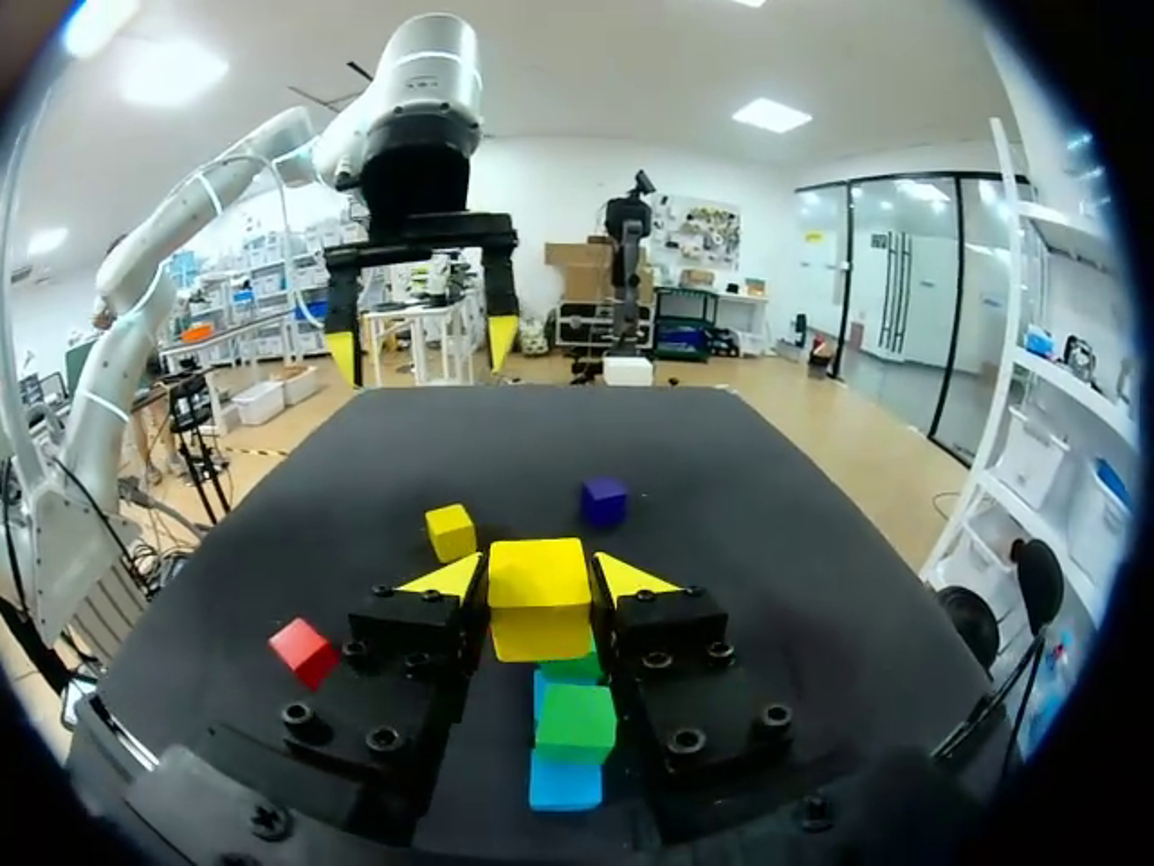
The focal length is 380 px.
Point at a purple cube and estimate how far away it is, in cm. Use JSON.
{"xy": [603, 495], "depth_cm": 31.2}
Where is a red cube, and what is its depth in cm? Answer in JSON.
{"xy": [302, 648], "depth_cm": 15.2}
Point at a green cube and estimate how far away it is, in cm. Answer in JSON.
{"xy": [579, 717], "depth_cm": 11.4}
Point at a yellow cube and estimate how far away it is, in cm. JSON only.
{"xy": [451, 527], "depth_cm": 27.1}
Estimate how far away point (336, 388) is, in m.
2.963
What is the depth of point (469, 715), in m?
0.157
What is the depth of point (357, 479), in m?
0.377
